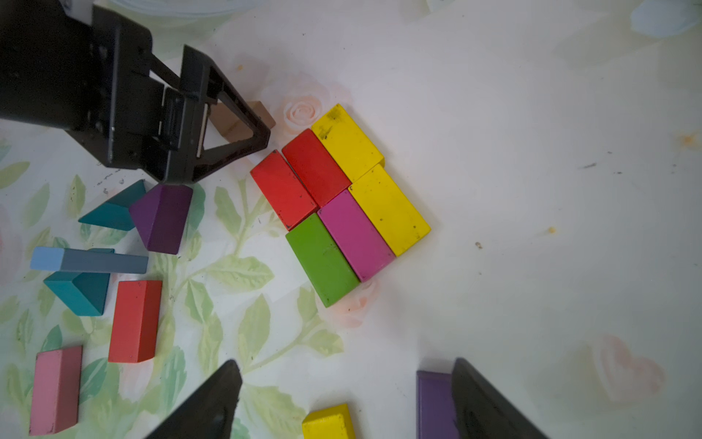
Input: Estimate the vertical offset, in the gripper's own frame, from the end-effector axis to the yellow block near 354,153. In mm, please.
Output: Up by 52 millimetres.
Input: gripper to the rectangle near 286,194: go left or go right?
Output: Left.
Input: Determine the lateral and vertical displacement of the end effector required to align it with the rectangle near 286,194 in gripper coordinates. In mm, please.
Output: Left by 48 millimetres / up by 24 millimetres.
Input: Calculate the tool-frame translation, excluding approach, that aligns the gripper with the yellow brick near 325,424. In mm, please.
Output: Left by 13 millimetres / down by 90 millimetres.
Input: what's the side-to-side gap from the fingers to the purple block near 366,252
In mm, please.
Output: Right by 14 millimetres.
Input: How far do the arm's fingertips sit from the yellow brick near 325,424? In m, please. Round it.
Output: 0.10 metres.
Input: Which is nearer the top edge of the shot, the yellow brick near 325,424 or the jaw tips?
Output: The jaw tips.
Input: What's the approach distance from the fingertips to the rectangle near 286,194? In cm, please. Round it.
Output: 12 centimetres.
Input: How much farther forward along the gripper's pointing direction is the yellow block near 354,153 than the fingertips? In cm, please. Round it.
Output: 13 centimetres.
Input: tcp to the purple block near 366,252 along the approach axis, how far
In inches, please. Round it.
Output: 3 inches.
